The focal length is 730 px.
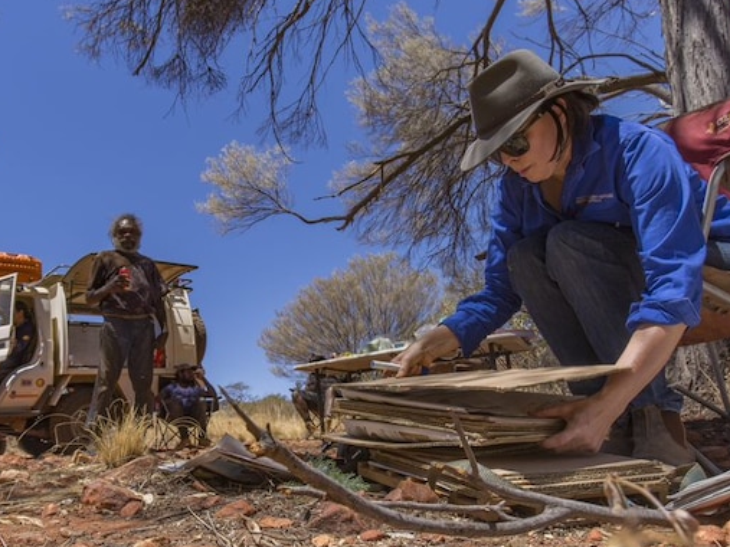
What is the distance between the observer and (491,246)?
222 cm

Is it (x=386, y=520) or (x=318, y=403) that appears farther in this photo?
(x=318, y=403)

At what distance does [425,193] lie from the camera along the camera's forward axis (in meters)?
6.85

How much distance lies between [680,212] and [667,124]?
1.22 meters

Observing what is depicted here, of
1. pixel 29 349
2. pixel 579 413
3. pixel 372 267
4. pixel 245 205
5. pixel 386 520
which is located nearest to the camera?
pixel 386 520

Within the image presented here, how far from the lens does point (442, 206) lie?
6.81m

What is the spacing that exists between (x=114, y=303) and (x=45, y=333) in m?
2.00

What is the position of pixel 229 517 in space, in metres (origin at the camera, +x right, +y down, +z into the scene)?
(-0.28, 0.51, 1.51)

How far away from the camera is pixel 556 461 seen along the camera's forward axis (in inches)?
58.8

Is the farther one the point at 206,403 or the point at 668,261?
the point at 206,403

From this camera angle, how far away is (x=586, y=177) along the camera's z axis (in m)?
1.84

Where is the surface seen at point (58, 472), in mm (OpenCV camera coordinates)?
(-1110, 722, 2548)

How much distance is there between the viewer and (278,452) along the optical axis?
1.75 feet

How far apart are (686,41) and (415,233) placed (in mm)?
3219

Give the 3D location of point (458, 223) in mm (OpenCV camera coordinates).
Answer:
(841, -459, 6848)

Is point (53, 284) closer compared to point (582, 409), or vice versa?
point (582, 409)

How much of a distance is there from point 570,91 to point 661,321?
0.61 m

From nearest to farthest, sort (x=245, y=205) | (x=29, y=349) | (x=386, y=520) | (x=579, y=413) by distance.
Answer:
(x=386, y=520) < (x=579, y=413) < (x=29, y=349) < (x=245, y=205)

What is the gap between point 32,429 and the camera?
6.20m

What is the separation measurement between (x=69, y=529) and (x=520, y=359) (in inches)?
379

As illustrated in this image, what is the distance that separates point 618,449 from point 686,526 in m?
1.47

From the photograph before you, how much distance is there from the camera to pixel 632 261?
1.88 meters

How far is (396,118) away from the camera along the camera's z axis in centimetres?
752
